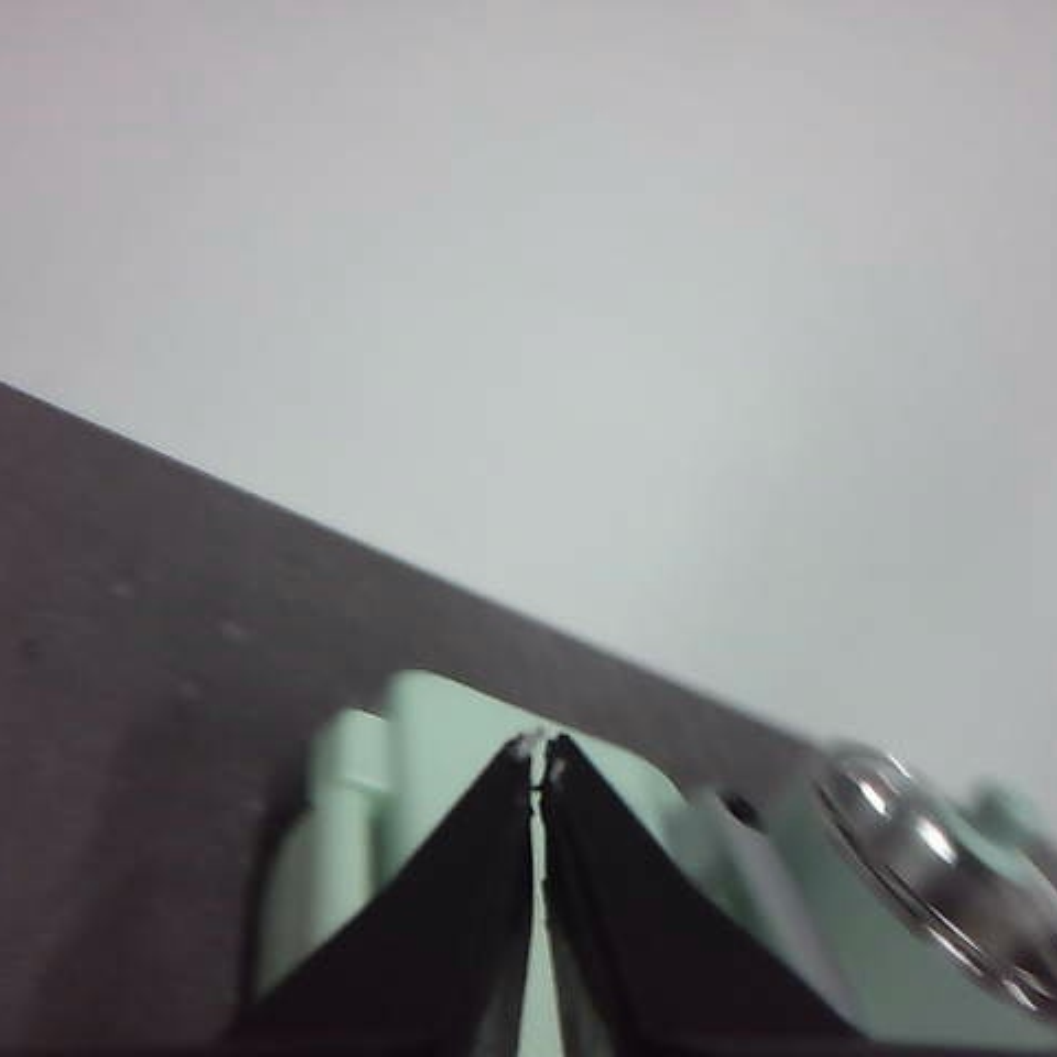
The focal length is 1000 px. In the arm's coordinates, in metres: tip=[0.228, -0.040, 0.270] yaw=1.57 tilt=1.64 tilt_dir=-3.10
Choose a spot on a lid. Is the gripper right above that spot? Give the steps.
Lid: pixel (965, 881)
Going straight down, the gripper lands: below the image
Error right in the image ≈ 0.266 m
Error up in the image ≈ 0.277 m
Image right, in the arm's axes = (cos(yaw), sin(yaw)) = (cos(1.57), sin(1.57)) = (0.001, 1.000)
Image up, in the arm's axes = (-sin(yaw), cos(yaw)) = (-1.000, 0.001)
Move = error right × image right + error up × image up = 0.266 × (0.001, 1.000) + 0.277 × (-1.000, 0.001) = (-0.277, 0.266) m
Goal = tip + move = (0.228, -0.040) + (-0.277, 0.266) = (-0.049, 0.226) m
Distance to move = √((-0.277)² + 0.266²) = 0.384 m
Lined up (within 0.02 m)? 0.384 ≥ 0.02, so no
